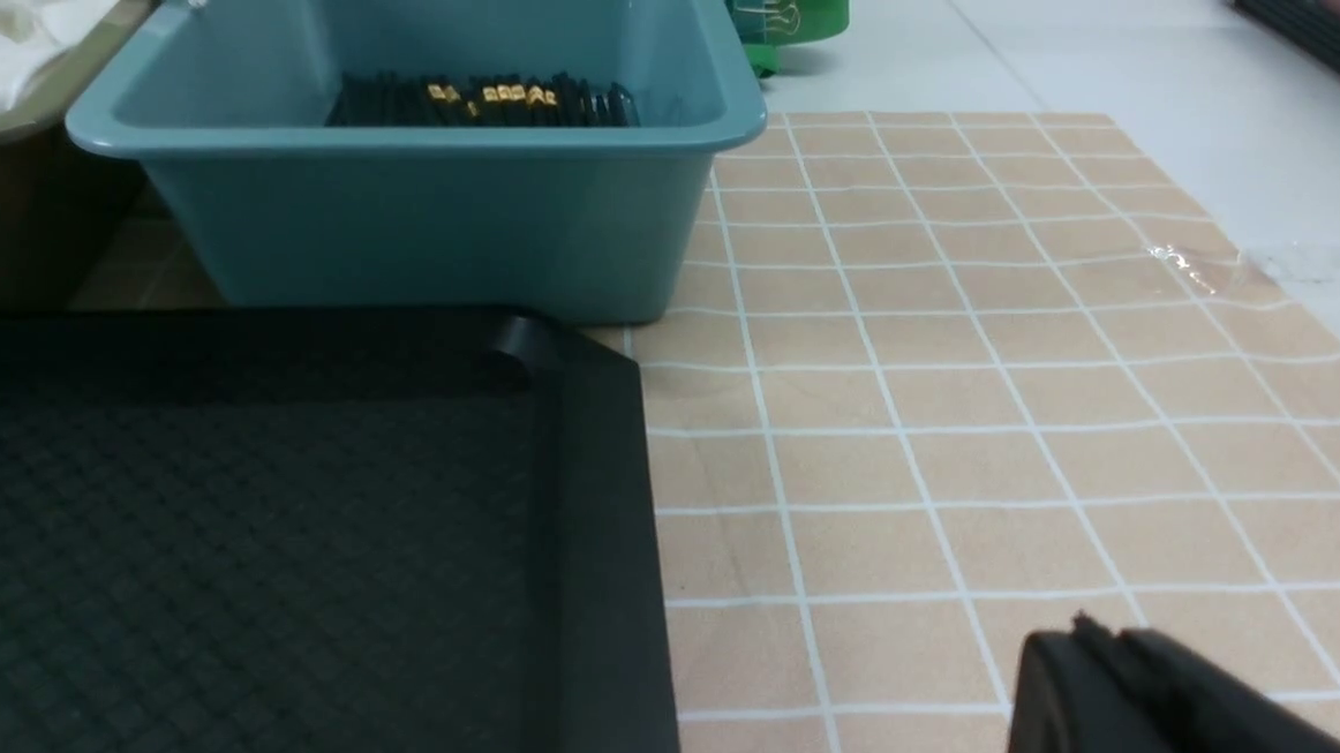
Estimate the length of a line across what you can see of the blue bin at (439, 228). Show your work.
True size ≈ 17.9 cm
Edge pixels: (140, 163), (710, 163)
Size in pixels = 710 - 140 = 570 px
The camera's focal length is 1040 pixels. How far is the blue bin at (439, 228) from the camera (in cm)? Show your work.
Depth = focal length · true size / size in pixels = 1040 · 17.9 / 570 = 32.7 cm
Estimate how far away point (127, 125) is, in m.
0.326
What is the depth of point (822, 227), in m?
0.488
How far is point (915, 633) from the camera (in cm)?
29.1
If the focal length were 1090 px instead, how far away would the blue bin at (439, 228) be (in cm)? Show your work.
Depth = focal length · true size / size in pixels = 1090 · 17.9 / 570 = 34.2 cm
